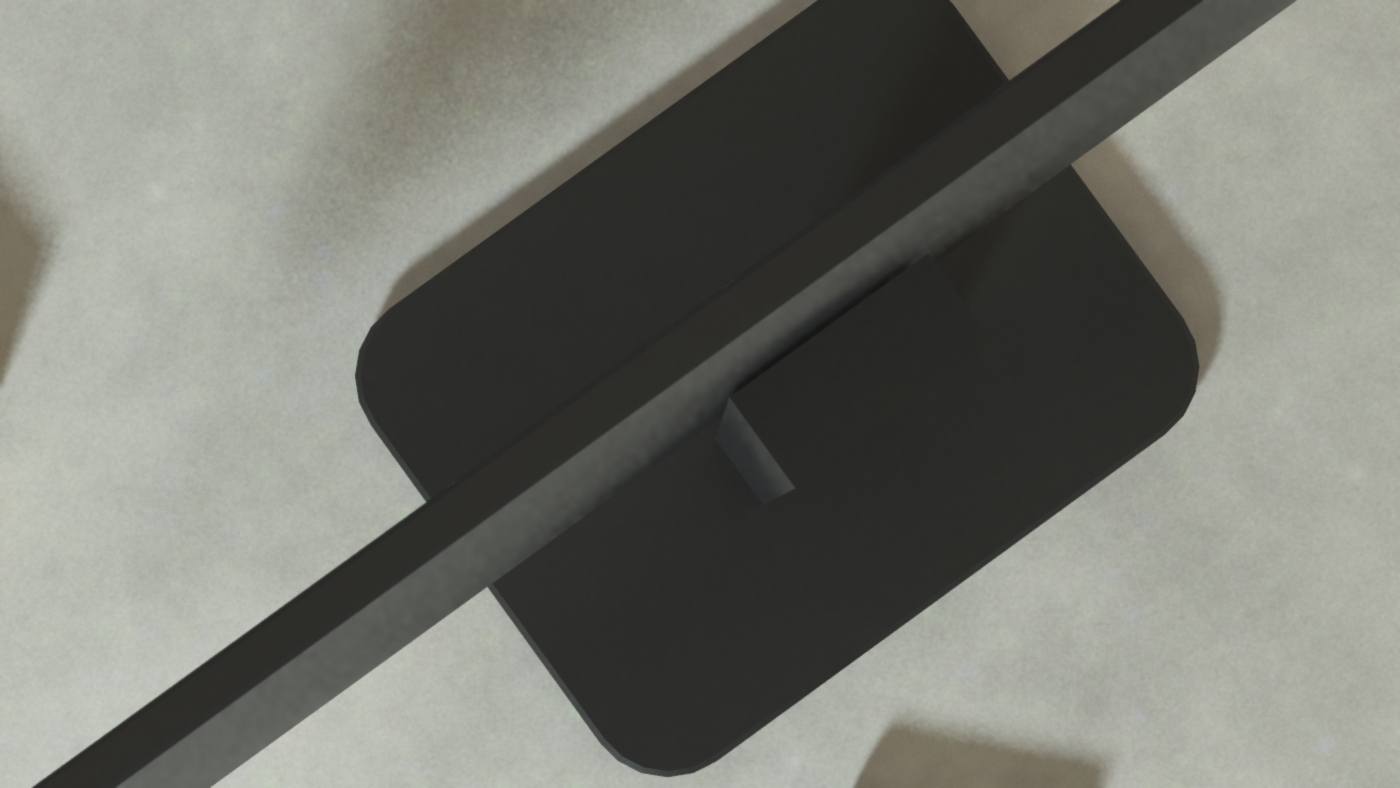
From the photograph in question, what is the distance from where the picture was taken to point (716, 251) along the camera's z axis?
1013 mm

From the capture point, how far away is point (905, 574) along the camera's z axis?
100.9 cm

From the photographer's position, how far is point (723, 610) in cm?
100.8

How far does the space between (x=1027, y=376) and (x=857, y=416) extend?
279 mm

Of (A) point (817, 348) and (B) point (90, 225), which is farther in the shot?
(B) point (90, 225)

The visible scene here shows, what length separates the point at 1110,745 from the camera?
3.336ft

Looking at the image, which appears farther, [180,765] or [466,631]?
[466,631]

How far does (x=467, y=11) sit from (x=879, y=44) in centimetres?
12.8

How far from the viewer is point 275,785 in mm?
1015

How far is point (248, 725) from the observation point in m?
0.672

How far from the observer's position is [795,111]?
1.015 meters

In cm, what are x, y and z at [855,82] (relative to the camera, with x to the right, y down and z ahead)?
(4.8, -9.5, 101.6)

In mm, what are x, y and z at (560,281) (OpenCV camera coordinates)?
(-42, -34, 1012)

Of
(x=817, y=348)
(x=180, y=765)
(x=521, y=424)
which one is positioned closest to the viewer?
(x=180, y=765)

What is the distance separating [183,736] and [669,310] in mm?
486

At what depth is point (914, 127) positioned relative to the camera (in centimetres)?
101.5

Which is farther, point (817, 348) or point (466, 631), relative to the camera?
point (466, 631)

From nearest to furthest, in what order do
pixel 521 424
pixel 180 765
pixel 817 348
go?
1. pixel 180 765
2. pixel 817 348
3. pixel 521 424

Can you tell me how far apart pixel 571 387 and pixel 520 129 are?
8.2 centimetres

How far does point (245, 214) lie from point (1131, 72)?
46.1cm

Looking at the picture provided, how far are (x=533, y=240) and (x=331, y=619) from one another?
0.482m

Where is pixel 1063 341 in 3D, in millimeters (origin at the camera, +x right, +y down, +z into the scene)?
(111, -16, 1013)

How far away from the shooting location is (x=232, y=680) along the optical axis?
53.8 centimetres
